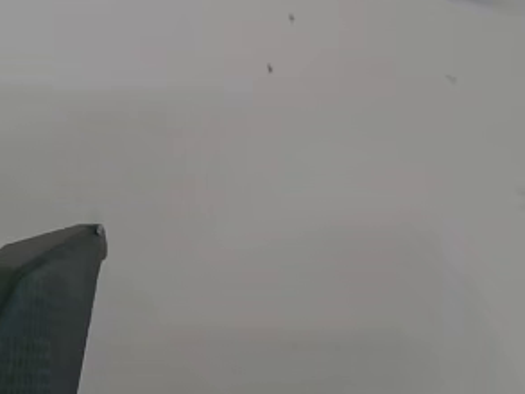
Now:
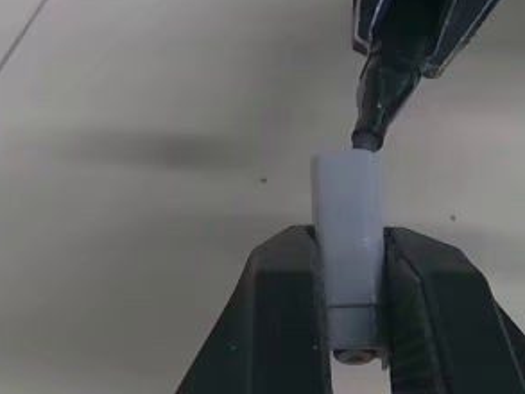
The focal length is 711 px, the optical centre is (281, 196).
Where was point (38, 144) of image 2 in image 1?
out of view
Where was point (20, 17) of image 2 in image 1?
out of view
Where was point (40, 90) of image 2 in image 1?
out of view
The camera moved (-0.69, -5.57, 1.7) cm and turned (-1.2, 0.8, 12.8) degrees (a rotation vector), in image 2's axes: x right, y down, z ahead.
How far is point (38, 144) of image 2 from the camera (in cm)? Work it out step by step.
Match in image 1: out of view, so can't triangulate
Depth by eye ≈ 23.3 cm
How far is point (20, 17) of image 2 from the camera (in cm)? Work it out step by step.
Match in image 1: out of view, so can't triangulate
Depth by eye ≈ 28.6 cm
